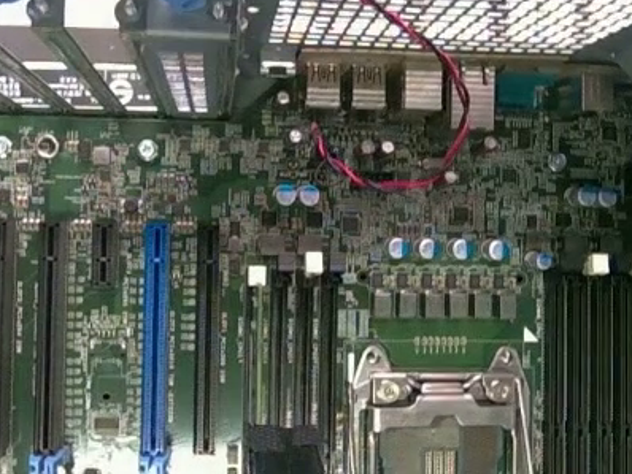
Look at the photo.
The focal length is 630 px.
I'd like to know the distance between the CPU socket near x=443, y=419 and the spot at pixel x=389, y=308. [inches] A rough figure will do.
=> 2 inches or so.
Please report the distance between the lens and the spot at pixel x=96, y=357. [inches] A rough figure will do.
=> I'd estimate 10 inches.
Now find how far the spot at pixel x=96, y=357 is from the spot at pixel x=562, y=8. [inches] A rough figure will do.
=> 8 inches
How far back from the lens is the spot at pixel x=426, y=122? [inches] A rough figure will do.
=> It's about 10 inches away.
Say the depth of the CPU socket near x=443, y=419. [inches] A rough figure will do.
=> Maybe 10 inches.
